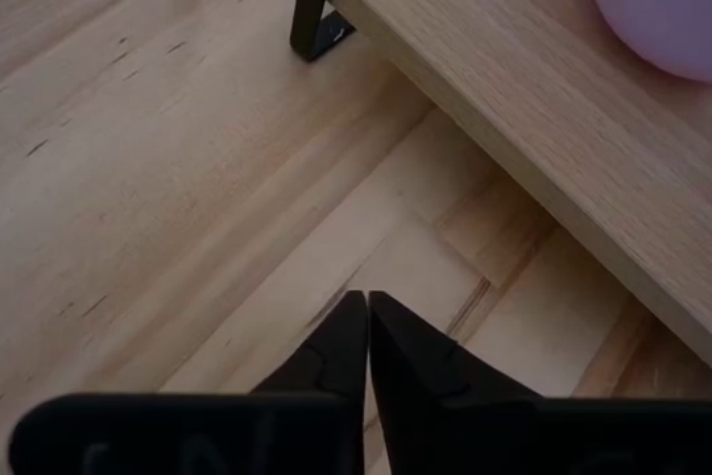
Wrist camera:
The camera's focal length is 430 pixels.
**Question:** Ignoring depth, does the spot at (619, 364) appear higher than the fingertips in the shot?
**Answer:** no

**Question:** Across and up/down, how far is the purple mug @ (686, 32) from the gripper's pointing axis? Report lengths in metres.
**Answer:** 0.098 metres to the right; 0.071 metres up

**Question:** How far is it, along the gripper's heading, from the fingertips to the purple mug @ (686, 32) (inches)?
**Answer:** 1.9 inches

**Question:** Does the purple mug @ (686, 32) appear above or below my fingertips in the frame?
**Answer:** above

